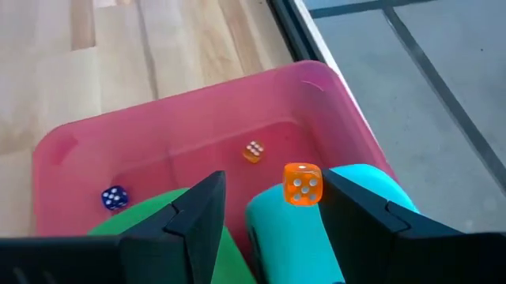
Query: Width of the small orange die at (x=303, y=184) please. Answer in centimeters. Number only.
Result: 1.5
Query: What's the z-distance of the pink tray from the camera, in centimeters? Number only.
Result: 16.0
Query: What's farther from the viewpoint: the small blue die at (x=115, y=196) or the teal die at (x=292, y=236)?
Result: small blue die
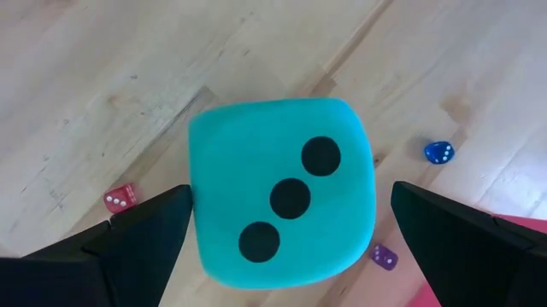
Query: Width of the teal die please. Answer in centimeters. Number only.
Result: 7.4
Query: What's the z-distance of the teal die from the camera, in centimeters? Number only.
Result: 11.2
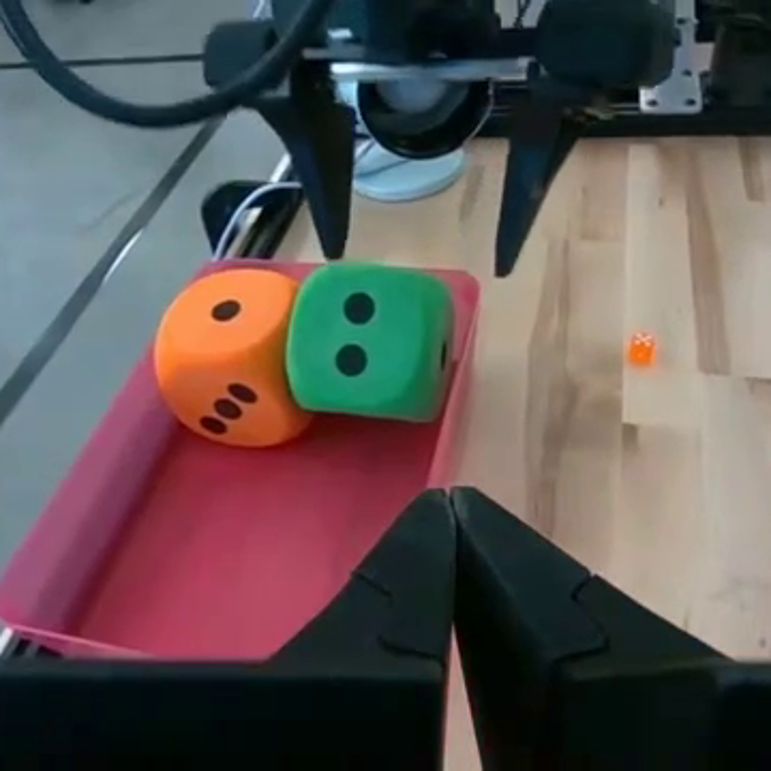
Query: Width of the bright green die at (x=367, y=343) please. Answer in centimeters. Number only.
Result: 8.9
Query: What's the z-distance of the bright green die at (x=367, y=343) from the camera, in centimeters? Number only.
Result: 36.4
